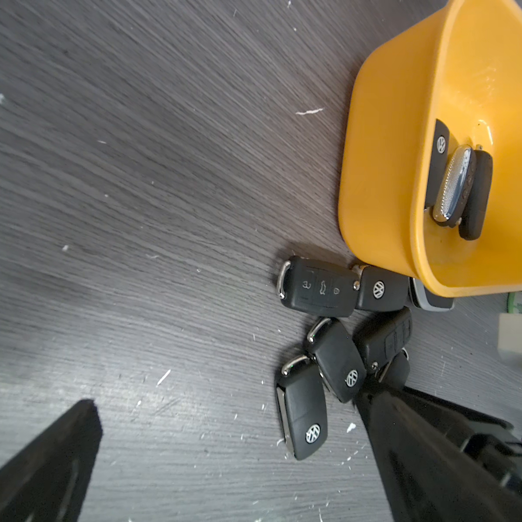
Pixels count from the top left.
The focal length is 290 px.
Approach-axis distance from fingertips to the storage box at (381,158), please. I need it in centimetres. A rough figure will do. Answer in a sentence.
Projected onto the approach axis, the distance from the fingertips to the storage box at (381,158) comes to 11 centimetres.
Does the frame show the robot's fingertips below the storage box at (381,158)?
Yes.
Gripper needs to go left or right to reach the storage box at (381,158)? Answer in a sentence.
Measured against the claw, the storage box at (381,158) lies right.
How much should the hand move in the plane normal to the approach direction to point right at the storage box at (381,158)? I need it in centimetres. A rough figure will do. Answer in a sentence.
In gripper coordinates, pointing the fingers straight at the storage box at (381,158) calls for a shift of 9 centimetres to the right and 6 centimetres up.
